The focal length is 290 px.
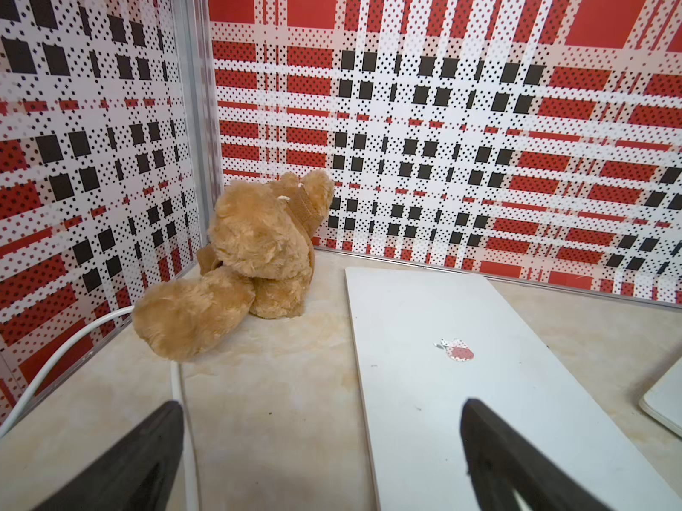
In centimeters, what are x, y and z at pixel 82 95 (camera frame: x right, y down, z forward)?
(-26.5, -15.4, 27.0)

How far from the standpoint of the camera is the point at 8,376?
0.242 m

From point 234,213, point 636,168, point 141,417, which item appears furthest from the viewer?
point 636,168

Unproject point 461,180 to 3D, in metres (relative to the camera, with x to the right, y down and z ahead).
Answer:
(0.196, -0.116, 0.490)

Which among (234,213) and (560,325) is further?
(560,325)

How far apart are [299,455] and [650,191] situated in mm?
605

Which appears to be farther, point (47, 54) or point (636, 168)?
point (636, 168)

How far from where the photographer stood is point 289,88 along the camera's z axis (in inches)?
17.54

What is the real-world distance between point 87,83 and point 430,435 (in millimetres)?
446

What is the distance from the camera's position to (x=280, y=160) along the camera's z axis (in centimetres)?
49.8

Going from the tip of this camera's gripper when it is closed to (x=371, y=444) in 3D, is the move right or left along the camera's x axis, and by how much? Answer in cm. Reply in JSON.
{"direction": "right", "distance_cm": 2.9}

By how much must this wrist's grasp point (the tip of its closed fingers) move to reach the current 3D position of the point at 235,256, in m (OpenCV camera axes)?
(-0.073, -0.049, 0.117)

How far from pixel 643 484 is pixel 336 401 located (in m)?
0.222

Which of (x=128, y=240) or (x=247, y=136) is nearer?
(x=128, y=240)

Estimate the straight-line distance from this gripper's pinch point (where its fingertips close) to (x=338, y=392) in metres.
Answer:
0.185

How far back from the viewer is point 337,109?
0.454m

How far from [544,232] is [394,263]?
0.252m

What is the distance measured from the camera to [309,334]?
0.327m

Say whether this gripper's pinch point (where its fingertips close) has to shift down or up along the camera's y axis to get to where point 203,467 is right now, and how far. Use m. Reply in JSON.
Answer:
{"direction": "down", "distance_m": 0.094}

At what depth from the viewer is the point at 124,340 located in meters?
0.286

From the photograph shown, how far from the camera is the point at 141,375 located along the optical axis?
0.256m

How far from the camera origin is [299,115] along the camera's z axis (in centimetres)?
46.3

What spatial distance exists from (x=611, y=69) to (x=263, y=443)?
58.4cm

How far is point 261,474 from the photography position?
0.203 metres

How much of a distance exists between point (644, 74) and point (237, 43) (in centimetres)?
55.8

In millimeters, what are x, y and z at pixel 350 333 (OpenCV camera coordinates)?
(10, 84, 334)

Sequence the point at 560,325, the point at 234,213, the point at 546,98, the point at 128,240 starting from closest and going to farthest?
1. the point at 234,213
2. the point at 128,240
3. the point at 560,325
4. the point at 546,98
